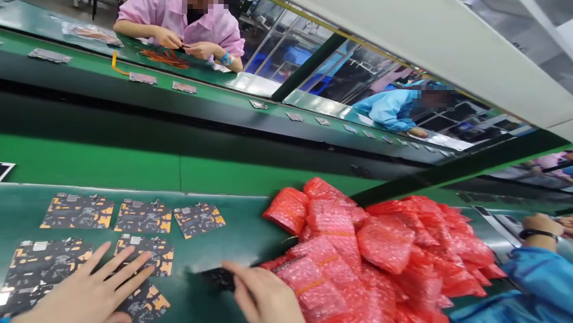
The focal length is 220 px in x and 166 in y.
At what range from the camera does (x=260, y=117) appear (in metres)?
0.962

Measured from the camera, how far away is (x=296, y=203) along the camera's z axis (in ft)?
1.882

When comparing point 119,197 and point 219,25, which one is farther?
point 219,25

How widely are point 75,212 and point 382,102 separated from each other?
2.000 m

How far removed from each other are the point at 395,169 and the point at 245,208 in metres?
0.952

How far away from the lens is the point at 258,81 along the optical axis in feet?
9.404

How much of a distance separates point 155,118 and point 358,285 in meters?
0.635

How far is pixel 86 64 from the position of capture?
496 millimetres

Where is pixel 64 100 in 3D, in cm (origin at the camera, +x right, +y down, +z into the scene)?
(-50.5, -19.1, 37.2)

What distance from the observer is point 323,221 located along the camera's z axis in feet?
1.664

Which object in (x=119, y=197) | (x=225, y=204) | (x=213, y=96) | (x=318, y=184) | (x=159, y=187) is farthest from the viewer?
(x=213, y=96)

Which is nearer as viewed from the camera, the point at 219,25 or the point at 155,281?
the point at 155,281

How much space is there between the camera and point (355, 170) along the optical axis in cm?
101.8

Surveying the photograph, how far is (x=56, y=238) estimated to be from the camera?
242 millimetres

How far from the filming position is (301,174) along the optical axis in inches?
30.46

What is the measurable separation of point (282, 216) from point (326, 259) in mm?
121

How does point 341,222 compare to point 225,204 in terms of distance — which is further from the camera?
point 341,222

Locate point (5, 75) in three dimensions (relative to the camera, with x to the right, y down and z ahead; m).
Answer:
(-0.630, -0.265, 0.316)

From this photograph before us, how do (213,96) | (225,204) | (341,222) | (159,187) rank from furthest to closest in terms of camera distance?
(213,96) > (341,222) > (225,204) > (159,187)

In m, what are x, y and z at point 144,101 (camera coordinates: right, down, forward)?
(-0.400, -0.232, 0.537)

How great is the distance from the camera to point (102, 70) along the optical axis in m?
0.521

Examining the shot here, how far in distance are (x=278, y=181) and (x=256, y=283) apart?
0.410 metres

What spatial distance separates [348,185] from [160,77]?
0.827 m
